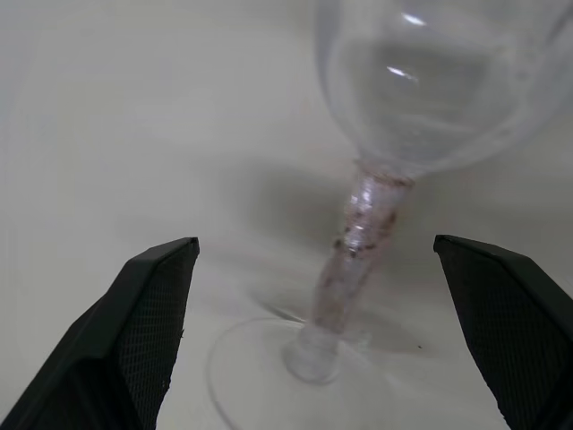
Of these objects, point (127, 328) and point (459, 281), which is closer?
point (127, 328)

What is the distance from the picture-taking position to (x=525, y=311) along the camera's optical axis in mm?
68

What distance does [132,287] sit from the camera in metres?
0.069

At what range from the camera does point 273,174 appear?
0.141m

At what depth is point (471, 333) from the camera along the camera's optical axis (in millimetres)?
85

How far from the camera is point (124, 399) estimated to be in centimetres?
6.1

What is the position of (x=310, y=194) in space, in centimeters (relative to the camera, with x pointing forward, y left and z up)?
(13.8, -1.3, 0.9)

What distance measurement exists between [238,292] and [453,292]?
0.097 m

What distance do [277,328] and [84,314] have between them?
11.5 cm

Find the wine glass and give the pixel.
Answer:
(376, 180)

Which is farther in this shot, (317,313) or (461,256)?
(317,313)

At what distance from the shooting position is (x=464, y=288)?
0.090 meters

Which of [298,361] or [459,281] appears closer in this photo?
[459,281]

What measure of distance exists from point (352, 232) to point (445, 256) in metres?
0.038

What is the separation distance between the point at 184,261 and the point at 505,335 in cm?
7.6

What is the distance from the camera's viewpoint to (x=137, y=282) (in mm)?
70

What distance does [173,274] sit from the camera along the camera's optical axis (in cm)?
8.3

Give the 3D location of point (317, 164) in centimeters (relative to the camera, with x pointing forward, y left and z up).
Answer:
(13.2, -1.5, 2.0)
